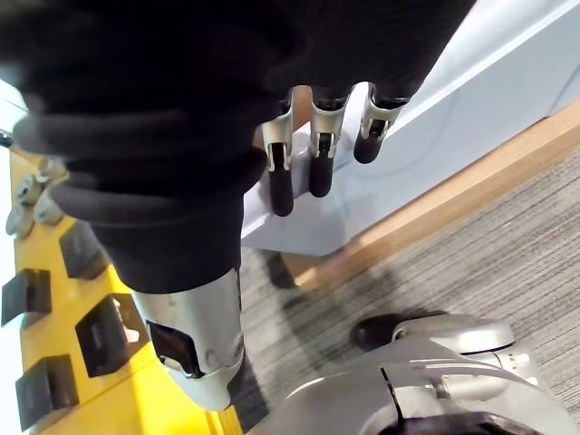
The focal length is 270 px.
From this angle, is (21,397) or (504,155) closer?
(504,155)

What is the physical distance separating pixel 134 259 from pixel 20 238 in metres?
0.89

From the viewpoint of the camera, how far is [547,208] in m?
0.49

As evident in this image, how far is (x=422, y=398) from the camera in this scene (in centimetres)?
9.1

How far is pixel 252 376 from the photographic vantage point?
61.2cm

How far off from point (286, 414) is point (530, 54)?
29.6 centimetres

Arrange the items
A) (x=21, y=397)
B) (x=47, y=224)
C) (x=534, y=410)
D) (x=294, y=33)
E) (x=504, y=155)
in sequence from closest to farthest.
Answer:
1. (x=294, y=33)
2. (x=534, y=410)
3. (x=504, y=155)
4. (x=21, y=397)
5. (x=47, y=224)

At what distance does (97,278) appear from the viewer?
0.55 m

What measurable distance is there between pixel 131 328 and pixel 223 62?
21.39 inches

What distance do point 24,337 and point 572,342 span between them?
3.399 feet

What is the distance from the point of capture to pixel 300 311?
608 mm

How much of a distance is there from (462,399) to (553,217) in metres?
0.58

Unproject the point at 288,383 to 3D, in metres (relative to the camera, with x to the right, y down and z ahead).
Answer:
(0.013, 0.325, 0.578)

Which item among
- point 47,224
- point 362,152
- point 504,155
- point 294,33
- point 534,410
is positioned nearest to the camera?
point 294,33

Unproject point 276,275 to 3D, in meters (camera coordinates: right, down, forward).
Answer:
(-0.013, 0.109, 0.650)

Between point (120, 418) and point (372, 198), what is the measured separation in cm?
52.9

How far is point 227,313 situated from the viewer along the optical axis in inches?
2.99

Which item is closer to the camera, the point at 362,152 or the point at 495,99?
the point at 362,152

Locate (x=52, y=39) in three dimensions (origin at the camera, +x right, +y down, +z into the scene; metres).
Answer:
(-0.031, -0.026, 0.037)

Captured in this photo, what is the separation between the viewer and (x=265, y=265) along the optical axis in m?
0.67

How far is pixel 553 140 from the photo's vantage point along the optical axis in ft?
1.25

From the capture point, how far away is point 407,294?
0.54 metres
